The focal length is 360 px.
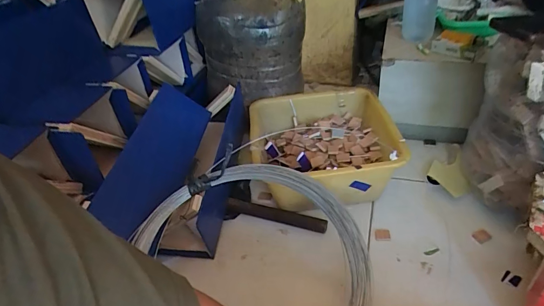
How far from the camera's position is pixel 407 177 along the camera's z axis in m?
0.735

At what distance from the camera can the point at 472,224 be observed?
62.2 cm

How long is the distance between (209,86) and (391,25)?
0.472 metres

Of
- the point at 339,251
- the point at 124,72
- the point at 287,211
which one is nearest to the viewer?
the point at 339,251

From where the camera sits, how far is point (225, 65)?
0.773 meters

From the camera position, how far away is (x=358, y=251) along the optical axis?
1.662 feet

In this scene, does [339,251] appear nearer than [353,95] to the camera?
Yes

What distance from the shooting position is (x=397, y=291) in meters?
0.540

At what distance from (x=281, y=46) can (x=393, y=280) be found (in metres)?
0.474

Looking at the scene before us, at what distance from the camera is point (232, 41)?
0.710 m

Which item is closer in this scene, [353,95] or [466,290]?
[466,290]

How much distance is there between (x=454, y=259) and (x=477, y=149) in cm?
22.0

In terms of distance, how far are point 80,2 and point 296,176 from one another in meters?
0.527

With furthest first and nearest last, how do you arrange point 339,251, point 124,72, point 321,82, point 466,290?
point 321,82 > point 124,72 > point 339,251 > point 466,290

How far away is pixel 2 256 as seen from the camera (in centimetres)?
16.6

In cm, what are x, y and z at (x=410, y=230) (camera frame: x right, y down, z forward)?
(24.7, 13.8, 62.7)

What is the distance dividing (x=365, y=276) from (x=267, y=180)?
0.205 metres

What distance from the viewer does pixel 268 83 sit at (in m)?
0.777

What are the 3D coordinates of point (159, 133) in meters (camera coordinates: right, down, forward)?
(-0.208, -0.037, 0.686)

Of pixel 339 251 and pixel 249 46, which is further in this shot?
pixel 249 46

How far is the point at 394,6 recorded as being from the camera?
0.921 meters

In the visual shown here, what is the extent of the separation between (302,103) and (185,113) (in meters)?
0.258

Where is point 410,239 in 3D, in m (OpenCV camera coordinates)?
(0.241, 0.151, 0.613)
